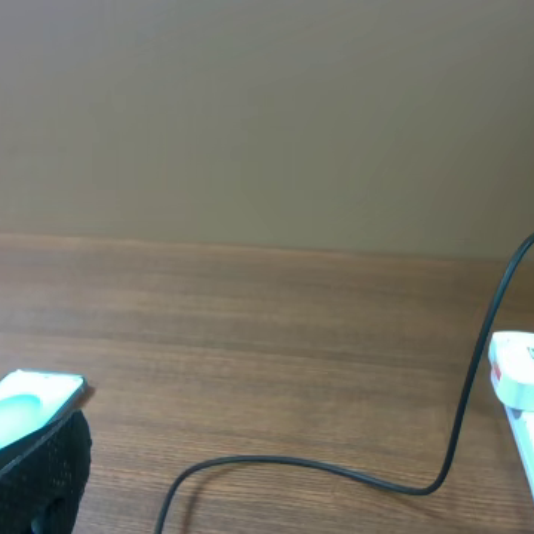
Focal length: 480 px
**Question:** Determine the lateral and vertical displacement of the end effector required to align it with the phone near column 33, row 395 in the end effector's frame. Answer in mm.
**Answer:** The sideways and vertical offset from the gripper's axis to the phone near column 33, row 395 is 222 mm to the left and 170 mm down.

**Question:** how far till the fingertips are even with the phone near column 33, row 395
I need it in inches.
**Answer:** The phone near column 33, row 395 is 8.5 in ahead.

